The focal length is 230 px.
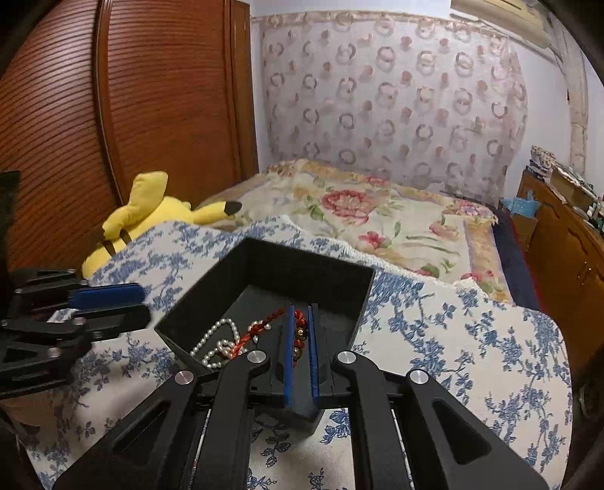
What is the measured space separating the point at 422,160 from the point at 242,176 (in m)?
1.412

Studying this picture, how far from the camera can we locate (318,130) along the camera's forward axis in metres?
1.837

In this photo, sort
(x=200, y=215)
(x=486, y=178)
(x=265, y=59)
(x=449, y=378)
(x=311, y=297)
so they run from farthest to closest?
(x=265, y=59) > (x=486, y=178) > (x=200, y=215) > (x=311, y=297) > (x=449, y=378)

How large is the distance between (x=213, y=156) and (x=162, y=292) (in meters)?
1.011

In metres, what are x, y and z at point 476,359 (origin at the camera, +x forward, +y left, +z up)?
(0.156, -0.165, -0.099)

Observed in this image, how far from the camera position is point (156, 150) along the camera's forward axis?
2.415 ft

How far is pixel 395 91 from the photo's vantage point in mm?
1370

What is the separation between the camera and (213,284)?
19.3 cm

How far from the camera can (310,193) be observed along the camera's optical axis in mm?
1099

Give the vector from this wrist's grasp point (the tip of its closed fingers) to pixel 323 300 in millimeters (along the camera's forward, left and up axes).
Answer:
(87, -20, -7)

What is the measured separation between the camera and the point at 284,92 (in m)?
1.722

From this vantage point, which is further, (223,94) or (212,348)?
(223,94)

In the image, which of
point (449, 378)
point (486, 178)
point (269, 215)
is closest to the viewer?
point (449, 378)

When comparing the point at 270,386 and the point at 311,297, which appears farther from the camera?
the point at 311,297

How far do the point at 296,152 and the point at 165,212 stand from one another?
173.3 centimetres

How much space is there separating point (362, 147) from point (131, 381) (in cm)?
203.9

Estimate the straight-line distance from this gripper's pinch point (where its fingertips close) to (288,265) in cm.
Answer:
9.2

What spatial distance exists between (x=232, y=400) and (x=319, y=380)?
3.1cm

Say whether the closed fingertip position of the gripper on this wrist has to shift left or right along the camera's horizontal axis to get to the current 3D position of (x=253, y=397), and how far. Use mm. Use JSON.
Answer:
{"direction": "left", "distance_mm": 17}

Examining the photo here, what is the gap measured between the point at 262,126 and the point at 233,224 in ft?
5.346

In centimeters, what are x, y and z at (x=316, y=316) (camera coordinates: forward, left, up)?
(10.9, -0.7, -3.0)

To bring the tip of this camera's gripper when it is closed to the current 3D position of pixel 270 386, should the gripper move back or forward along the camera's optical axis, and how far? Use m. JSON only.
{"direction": "back", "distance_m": 0.060}

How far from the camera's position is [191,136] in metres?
0.878

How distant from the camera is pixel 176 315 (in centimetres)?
15.8

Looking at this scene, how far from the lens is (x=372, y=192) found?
110.8 centimetres

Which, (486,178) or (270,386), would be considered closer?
(270,386)

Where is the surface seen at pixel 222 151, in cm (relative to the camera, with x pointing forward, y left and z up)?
(109.2, 41.5, 54.2)
